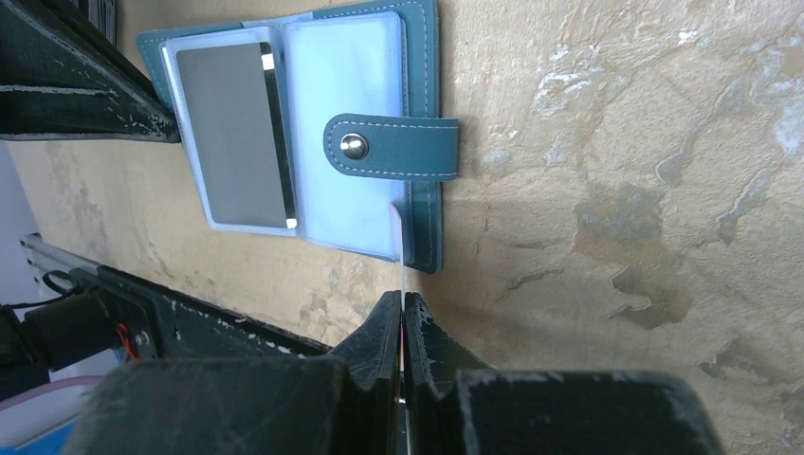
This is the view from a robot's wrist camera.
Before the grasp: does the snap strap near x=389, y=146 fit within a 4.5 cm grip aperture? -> yes
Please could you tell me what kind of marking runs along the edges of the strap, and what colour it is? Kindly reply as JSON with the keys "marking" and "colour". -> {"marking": "dashed stitching", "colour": "white"}
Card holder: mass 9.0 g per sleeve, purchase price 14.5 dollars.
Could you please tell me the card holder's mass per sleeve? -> 9.0 g per sleeve
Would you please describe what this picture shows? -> A black robotic gripper is positioned over an open blue-green card holder with clear sleeves, lying on a mottled tan surface.
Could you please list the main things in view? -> Open card holder, black gripper, mottled tan surface
